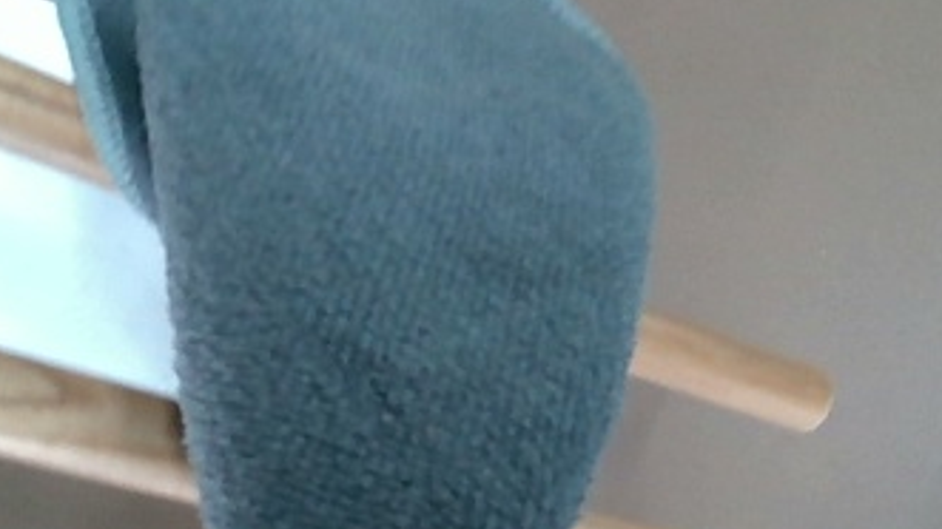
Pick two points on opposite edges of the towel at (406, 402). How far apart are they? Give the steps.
Actual size ≈ 5.4 cm
Edges: (191, 455), (634, 347)
Size in pixels = √((634 − 191)² + (455 − 347)²) = 456 px
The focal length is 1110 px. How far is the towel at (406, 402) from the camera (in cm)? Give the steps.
Depth = focal length × actual size / size in pixels = 1110 × 5.4 / 456 = 13.1 cm
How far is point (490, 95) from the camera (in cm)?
14.9
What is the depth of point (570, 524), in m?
0.119
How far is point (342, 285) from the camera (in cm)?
12.5
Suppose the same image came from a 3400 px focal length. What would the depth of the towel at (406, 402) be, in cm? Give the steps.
Depth = focal length × actual size / size in pixels = 3400 × 5.4 / 456 = 40.3 cm
